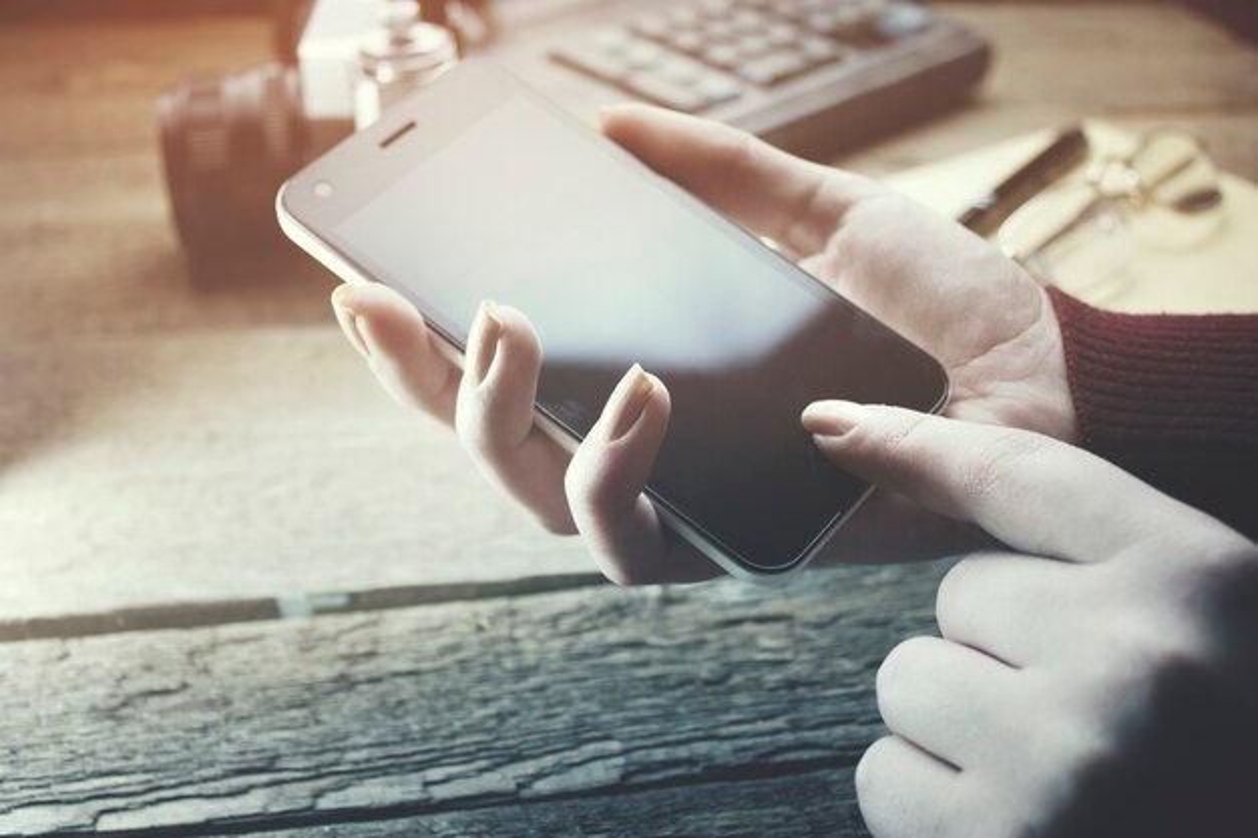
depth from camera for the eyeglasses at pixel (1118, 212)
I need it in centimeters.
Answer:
72.5 centimeters.
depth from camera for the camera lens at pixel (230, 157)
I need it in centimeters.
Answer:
70.0 centimeters.
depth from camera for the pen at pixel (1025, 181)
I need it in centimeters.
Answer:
73.2 centimeters.
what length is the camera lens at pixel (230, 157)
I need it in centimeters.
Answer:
7.4 centimeters.
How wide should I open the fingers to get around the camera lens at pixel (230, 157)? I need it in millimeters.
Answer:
53 millimeters.
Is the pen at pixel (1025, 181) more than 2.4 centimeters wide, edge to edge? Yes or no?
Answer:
No.
